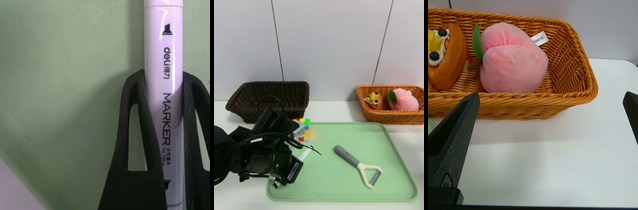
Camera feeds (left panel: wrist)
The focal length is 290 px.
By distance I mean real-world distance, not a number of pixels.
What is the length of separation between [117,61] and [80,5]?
2.9 cm

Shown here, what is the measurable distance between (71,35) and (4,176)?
0.237 feet

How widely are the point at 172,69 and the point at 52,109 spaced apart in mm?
57

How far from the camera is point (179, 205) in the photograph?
11.6cm

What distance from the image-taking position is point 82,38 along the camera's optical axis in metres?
0.13

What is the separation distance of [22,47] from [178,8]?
0.229 feet

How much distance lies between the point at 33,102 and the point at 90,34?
1.57 inches

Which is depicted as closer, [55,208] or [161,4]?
[161,4]

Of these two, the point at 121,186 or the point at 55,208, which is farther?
the point at 55,208

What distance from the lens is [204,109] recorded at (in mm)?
101

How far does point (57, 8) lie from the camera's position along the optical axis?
126 millimetres

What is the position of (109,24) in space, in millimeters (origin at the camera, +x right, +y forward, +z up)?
(2, 126, 36)

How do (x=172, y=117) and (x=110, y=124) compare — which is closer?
(x=172, y=117)

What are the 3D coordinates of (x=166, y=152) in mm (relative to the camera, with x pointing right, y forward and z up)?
(25, 113, -19)

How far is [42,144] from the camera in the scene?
0.441ft

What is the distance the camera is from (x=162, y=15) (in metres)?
0.11

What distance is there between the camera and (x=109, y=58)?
12.8 cm

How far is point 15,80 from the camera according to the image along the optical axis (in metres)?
0.13

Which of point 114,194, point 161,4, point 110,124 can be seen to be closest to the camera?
point 114,194

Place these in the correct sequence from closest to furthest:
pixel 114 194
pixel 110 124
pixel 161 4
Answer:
pixel 114 194
pixel 161 4
pixel 110 124

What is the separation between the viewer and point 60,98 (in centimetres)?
13.2

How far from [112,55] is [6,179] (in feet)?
0.25

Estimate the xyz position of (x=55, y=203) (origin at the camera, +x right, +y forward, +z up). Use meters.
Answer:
(-0.023, 0.141, -0.046)
